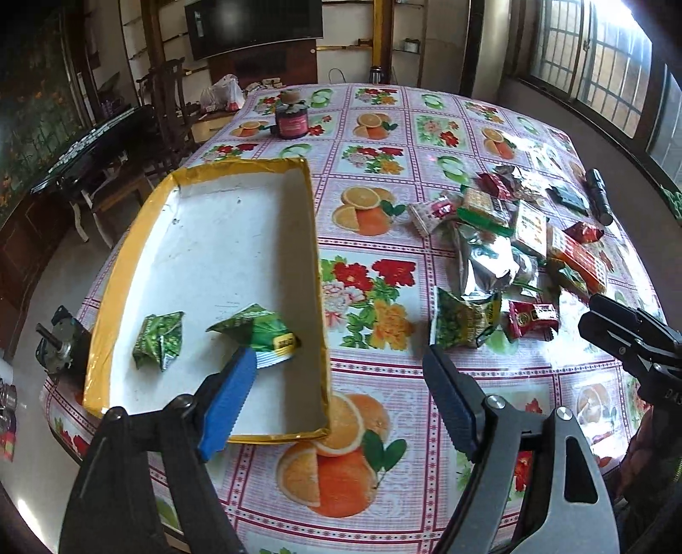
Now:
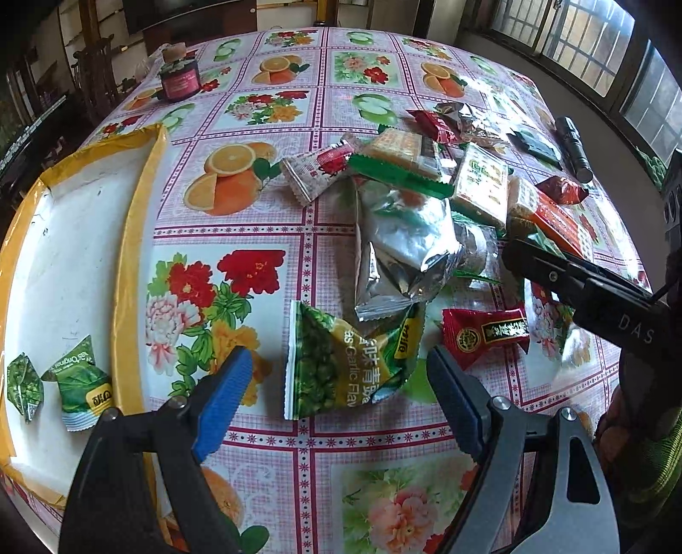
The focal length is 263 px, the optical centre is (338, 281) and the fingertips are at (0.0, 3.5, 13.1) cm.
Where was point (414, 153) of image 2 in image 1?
[490, 208]
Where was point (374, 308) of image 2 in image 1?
[472, 297]
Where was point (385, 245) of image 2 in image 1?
[477, 263]
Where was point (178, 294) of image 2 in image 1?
[344, 281]
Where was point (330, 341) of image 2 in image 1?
[458, 306]
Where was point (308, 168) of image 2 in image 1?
[426, 212]
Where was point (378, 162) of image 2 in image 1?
[473, 213]
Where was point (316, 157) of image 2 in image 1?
[430, 205]
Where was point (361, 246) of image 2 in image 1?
[463, 263]
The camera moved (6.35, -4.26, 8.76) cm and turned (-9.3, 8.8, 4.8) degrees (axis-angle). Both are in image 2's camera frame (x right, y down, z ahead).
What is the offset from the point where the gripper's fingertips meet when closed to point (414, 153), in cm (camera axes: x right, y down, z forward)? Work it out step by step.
Match in image 1: (490, 208)
Lens distortion: too large to triangulate
Depth by eye ≈ 14.6 cm
Right of the camera ≈ 4.8 cm
Down from the camera ≈ -8.0 cm
Offset = (right, down, depth) − fingertips = (4.8, -8.0, 14.6) − (0.0, 3.5, 13.1) = (4.8, -11.5, 1.5) cm
Between the fingers? no
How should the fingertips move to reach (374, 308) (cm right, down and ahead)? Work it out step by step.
Match in image 1: (472, 297)
Lens distortion: small
Corrected for the turn = (472, 297) rotated by (9.3, -8.8, -4.8) degrees = (424, 245)
Shift in y = 245 − 308 = -63 px
Pixels from centre = 245 − 281 = -36 px
Depth = (focal length × move down − pixels from centre × move ahead) ÷ shift = (263 × (-4.26) − (-36) × 8.76) ÷ (-63) = (-1120.38 − (-315.36)) ÷ (-63) = -805.02 ÷ (-63) = 12.8 cm
Right of the camera = (x − centre x) × depth ÷ focal length = (374 − 338) × 12.8 ÷ 263 = 1.8 cm
Down from the camera = (y − centre y) × depth ÷ focal length = (308 − 281) × 12.8 ÷ 263 = 1.3 cm
Offset = (right, down, depth) − fingertips = (1.8, 1.3, 12.8) − (0.0, 3.5, 13.1) = (1.8, -2.2, -0.3) cm
Between the fingers? no
